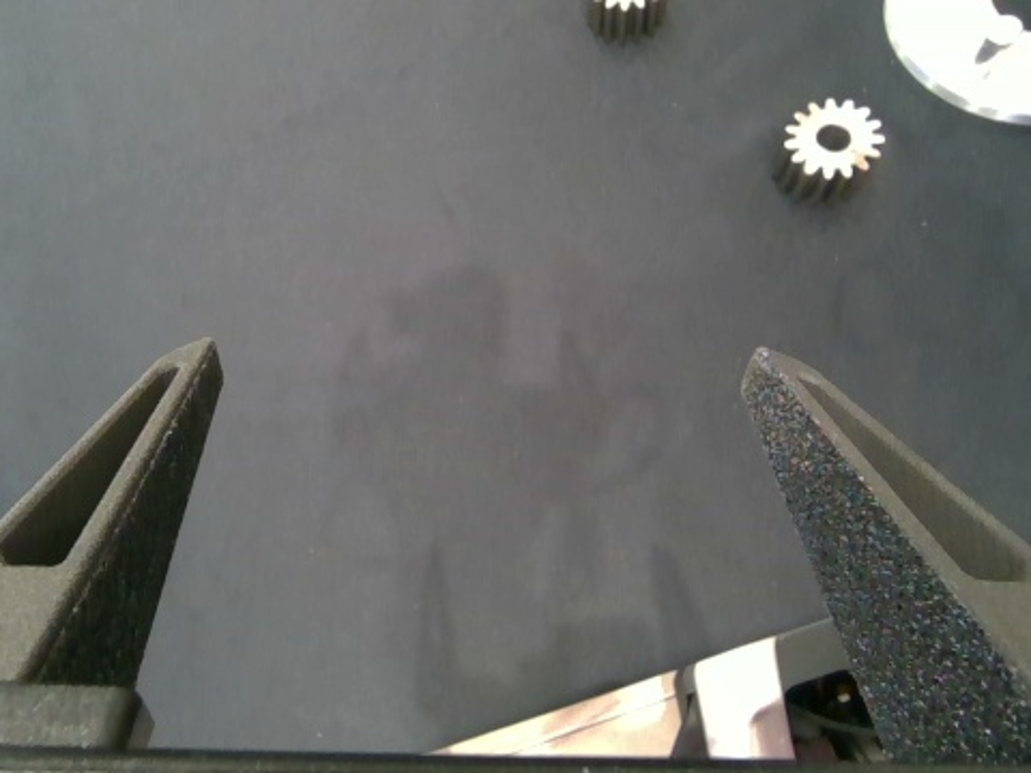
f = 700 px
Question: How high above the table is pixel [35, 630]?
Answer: 26.7 cm

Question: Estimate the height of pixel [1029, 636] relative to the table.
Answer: 24.8 cm

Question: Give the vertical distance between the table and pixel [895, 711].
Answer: 23.1 cm

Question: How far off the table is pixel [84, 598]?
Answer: 26.3 cm

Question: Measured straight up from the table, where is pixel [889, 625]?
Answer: 23.3 cm

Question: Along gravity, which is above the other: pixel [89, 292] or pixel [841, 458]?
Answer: pixel [841, 458]

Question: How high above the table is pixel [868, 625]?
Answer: 22.8 cm

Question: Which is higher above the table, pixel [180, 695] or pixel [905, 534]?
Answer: pixel [905, 534]

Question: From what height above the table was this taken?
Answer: 33.1 cm

